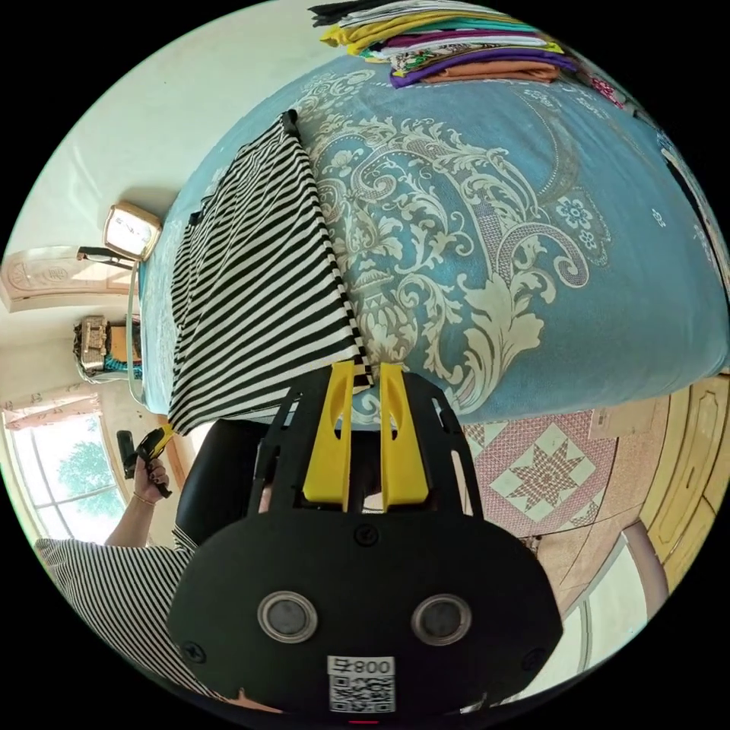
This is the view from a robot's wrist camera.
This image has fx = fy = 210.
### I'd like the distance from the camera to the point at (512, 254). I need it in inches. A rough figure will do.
The depth of the point at (512, 254) is 5 inches.

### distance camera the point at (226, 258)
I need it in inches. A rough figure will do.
The camera is separated from the point at (226, 258) by 11 inches.

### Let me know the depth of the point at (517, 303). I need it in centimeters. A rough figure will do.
The point at (517, 303) sits 13 centimeters from the camera.

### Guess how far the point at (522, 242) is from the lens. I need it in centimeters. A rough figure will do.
The estimated depth of the point at (522, 242) from the camera is 12 centimeters.

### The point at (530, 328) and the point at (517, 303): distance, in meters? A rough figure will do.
A string stretched from the point at (530, 328) to the point at (517, 303) would measure 0.02 meters.

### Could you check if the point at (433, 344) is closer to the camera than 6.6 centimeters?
No

